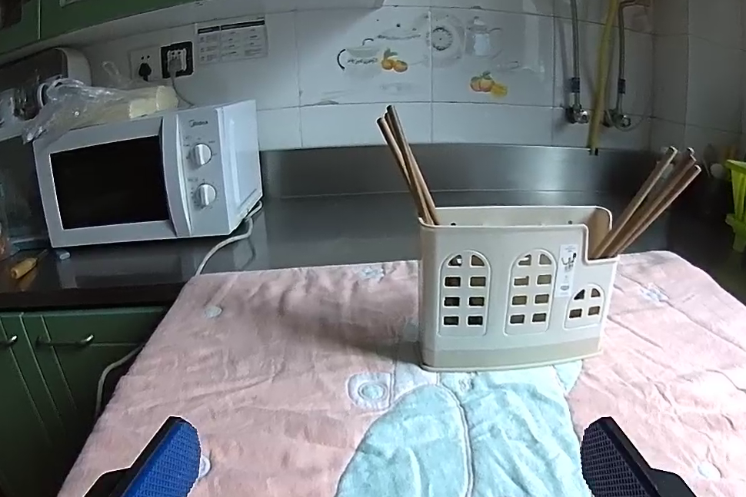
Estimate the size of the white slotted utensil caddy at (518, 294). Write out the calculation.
True size ≈ 15.6 cm
Endpoints: (517, 207), (519, 366)
Size in pixels = √((519 - 517)² + (366 - 207)²) = 159 px
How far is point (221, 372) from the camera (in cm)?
44.2
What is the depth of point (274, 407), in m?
0.39
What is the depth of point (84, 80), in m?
0.91
